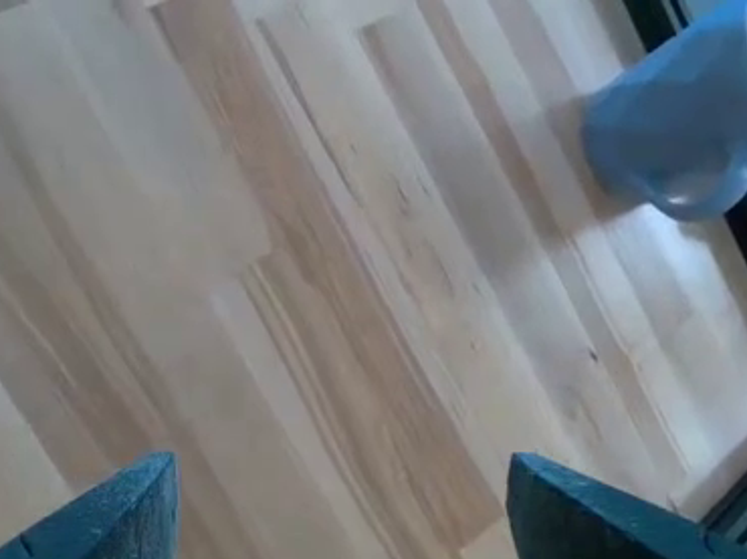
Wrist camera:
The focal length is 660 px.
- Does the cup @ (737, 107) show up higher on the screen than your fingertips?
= yes
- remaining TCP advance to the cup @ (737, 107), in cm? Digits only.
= 21.4
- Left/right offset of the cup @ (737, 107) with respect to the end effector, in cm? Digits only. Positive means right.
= +18.8
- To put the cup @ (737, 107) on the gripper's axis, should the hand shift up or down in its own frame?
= up
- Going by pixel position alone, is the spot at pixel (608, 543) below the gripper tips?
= yes
